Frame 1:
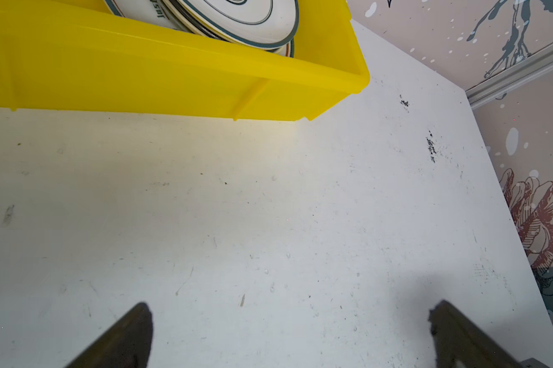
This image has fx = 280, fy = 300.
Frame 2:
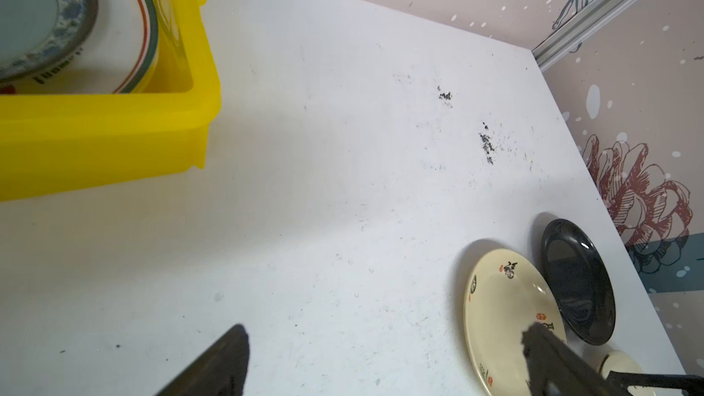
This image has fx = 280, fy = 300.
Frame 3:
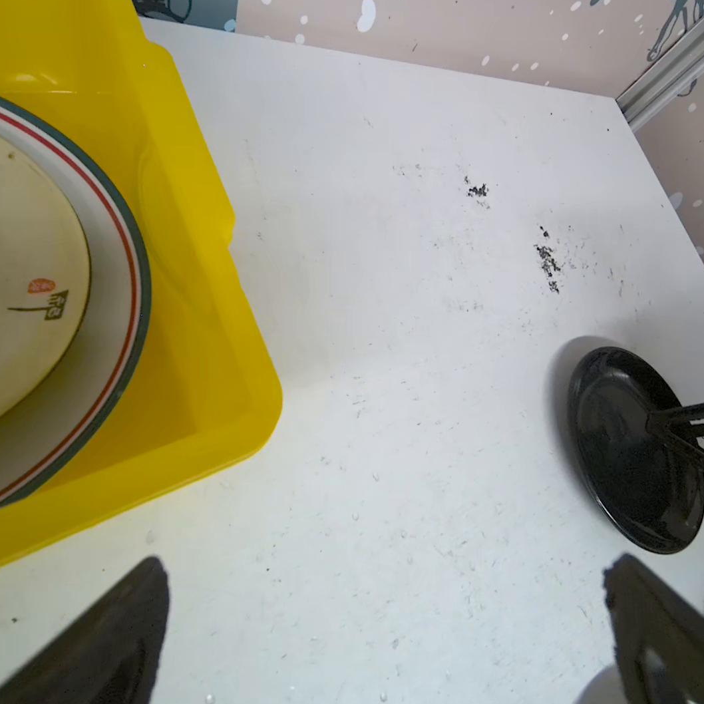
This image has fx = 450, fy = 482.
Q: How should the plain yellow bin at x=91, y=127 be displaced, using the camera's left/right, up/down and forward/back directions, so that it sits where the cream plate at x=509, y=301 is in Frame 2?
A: 26.6 centimetres to the right, 15.4 centimetres down, 20.7 centimetres forward.
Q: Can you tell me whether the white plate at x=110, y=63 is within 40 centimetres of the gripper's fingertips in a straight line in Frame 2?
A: Yep.
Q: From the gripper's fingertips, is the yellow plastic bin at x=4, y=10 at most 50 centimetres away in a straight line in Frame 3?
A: Yep.
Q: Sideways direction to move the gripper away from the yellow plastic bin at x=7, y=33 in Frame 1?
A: Right.
